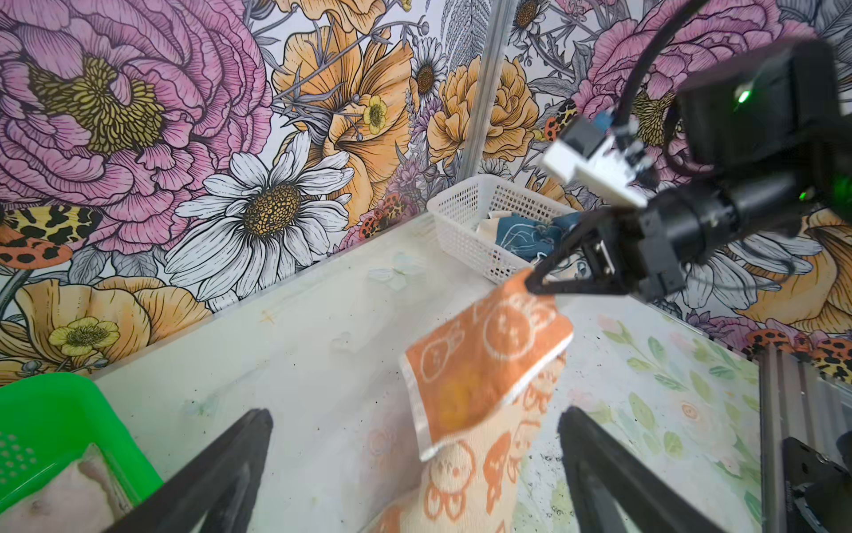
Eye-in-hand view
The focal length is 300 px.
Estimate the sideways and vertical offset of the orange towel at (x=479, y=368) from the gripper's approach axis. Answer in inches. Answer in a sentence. In the gripper's frame, pointing the fingers straight at the orange towel at (x=479, y=368) calls for a shift of 2.3 inches to the right and 4.5 inches down.
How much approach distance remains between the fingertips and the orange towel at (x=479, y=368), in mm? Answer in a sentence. The axial distance from the jaws to the orange towel at (x=479, y=368) is 133 millimetres.
